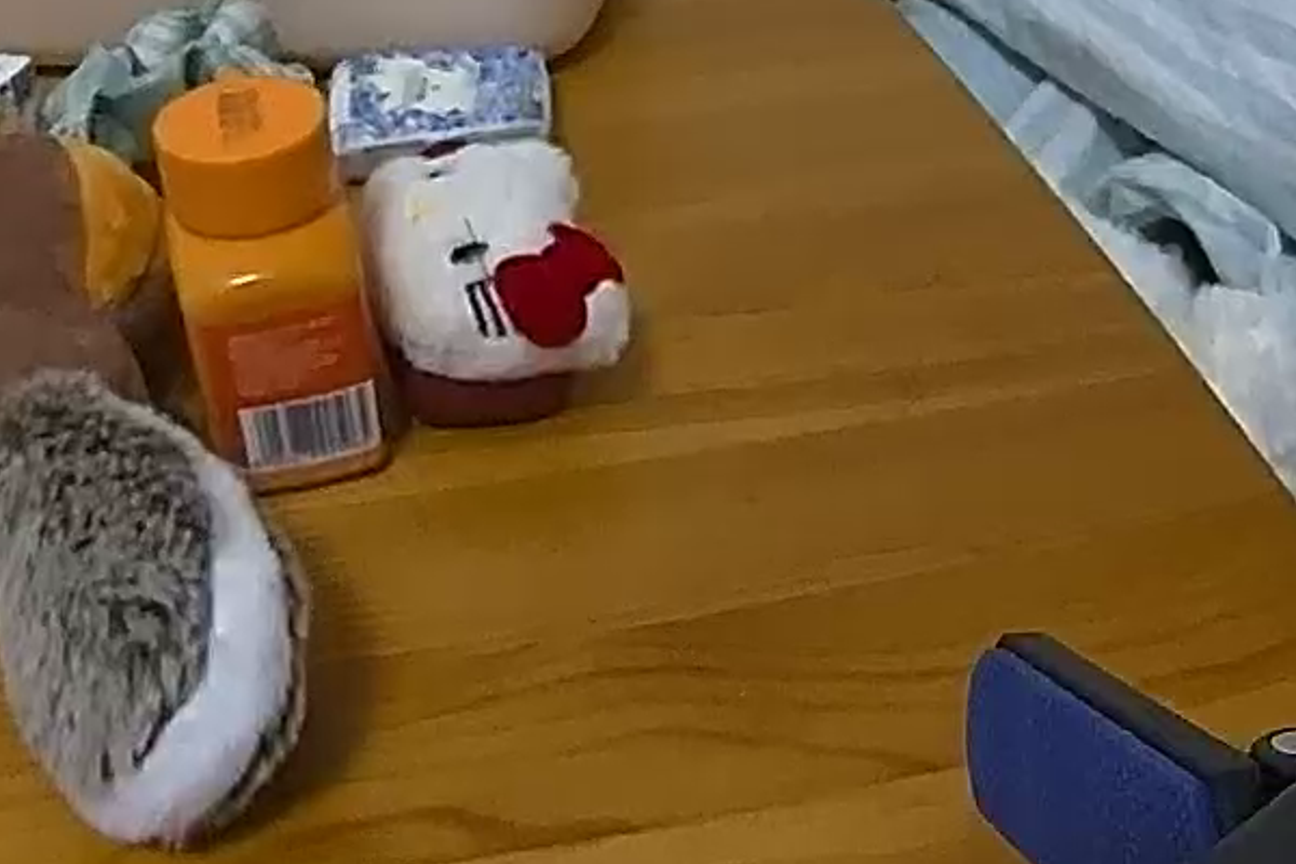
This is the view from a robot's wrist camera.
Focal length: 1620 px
**If this photo were flipped top to bottom, would the red bow appear to the right or left of the orange bottle at 262,245?**
right

**If the image were flipped horizontally, which would be further left, the red bow or the orange bottle at 262,245?**
the red bow

